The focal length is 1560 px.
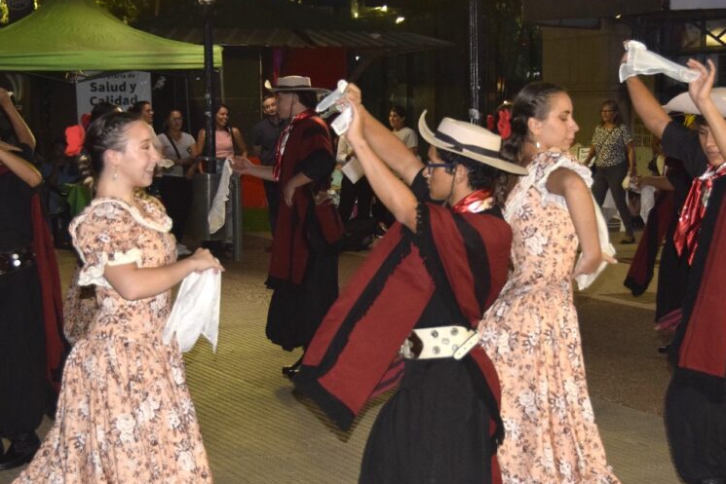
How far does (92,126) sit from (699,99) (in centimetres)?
219

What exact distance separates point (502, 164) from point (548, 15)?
18129 mm

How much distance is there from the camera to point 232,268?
59.1 feet

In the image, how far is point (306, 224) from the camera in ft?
35.1

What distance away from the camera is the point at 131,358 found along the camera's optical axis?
550cm

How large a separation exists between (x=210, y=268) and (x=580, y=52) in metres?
19.9

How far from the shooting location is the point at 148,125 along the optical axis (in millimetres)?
5819

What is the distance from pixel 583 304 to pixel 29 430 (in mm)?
7402

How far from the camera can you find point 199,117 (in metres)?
28.9

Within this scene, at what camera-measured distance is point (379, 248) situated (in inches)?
200

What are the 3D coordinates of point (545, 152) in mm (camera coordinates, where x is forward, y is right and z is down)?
(6073, 708, -348)

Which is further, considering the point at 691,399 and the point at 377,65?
the point at 377,65

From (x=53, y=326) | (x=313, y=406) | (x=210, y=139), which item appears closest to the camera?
(x=53, y=326)

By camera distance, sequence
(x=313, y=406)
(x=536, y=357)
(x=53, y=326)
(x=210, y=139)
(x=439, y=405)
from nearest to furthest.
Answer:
(x=439, y=405) < (x=536, y=357) < (x=53, y=326) < (x=313, y=406) < (x=210, y=139)

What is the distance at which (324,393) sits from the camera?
197 inches

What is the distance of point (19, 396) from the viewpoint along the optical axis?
8.05 meters

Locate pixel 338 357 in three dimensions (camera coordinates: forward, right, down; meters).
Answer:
(5.00, -0.08, 0.37)

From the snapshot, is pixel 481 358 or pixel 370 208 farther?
pixel 370 208

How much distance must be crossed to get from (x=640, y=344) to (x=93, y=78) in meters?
12.1

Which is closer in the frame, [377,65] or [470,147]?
[470,147]

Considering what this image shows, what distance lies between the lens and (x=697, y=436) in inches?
239

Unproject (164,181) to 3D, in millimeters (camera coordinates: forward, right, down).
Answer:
(20009, -2521, -764)

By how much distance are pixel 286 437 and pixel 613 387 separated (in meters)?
2.53
